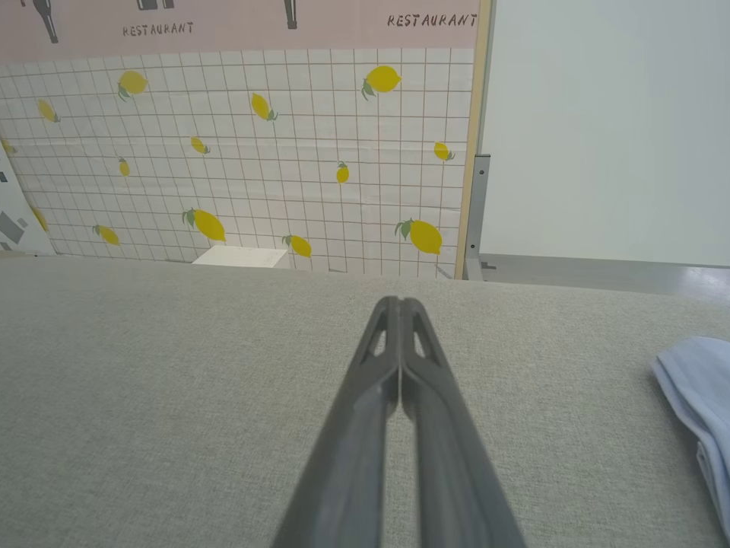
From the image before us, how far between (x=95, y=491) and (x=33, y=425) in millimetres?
90

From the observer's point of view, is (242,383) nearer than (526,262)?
Yes

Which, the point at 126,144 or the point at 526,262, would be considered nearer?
the point at 126,144

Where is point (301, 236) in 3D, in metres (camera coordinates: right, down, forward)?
(-0.167, -0.100, 1.010)

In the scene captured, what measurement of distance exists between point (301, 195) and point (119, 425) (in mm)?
744

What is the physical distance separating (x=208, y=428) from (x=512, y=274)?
1.03m

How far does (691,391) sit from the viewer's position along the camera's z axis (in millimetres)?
242

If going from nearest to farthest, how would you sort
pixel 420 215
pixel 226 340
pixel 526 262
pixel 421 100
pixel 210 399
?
1. pixel 210 399
2. pixel 226 340
3. pixel 421 100
4. pixel 420 215
5. pixel 526 262

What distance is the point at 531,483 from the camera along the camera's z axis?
218 mm

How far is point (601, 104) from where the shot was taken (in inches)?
34.31

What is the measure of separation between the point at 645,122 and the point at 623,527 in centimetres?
100.9

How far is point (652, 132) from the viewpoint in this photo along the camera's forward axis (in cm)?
87.7

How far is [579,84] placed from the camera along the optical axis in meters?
0.86

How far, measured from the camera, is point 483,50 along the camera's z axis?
72.5cm

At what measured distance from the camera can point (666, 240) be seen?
993 millimetres

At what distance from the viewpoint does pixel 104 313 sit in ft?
1.31

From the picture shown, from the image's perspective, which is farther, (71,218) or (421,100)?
(71,218)

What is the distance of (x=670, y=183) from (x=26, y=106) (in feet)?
5.53

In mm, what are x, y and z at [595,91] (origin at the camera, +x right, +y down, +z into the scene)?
(555, -439, 861)

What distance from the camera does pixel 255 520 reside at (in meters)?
0.21

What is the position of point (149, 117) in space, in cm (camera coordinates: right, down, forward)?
(-52.2, -38.0, 92.7)

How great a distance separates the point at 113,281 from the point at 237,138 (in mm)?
551

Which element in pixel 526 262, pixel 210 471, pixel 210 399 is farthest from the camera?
pixel 526 262
